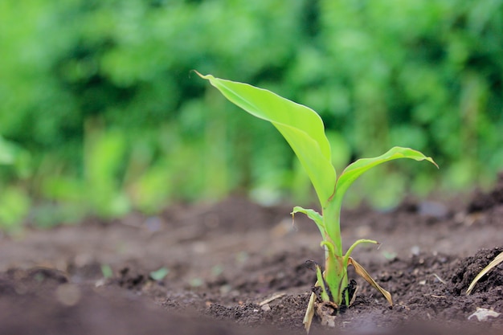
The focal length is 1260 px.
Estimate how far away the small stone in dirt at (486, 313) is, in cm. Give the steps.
Edges: (467, 318), (500, 313)
True size: about 3.8 cm
Apparent size = sqrt((500 - 467)^2 + (318 - 313)^2) = 33 px
Distance from the camera = focal length * true size / apparent size = 1260 * 3.8 / 33 = 145.1 cm
